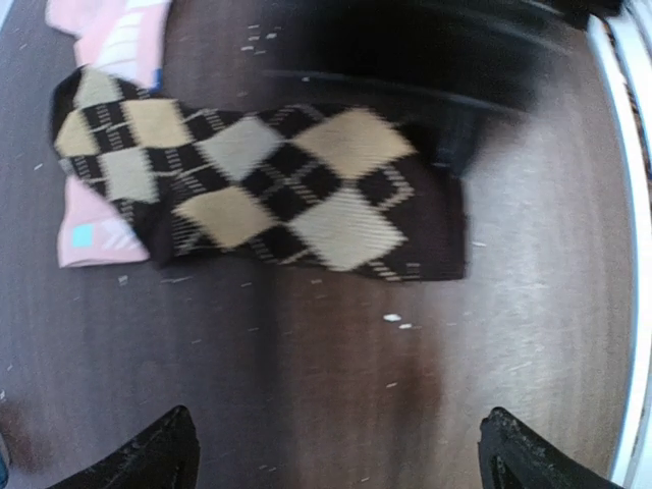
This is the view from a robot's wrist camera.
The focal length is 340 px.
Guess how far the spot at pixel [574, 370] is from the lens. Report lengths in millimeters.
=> around 132 mm
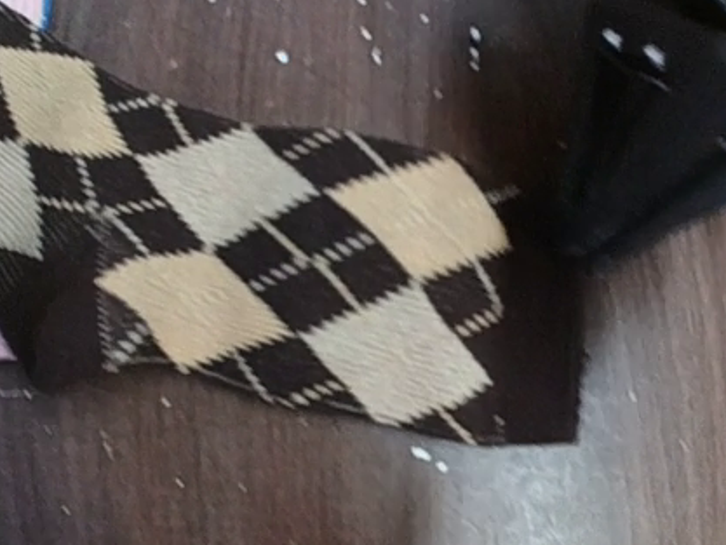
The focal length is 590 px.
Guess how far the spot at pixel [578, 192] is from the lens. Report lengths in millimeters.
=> around 160 mm
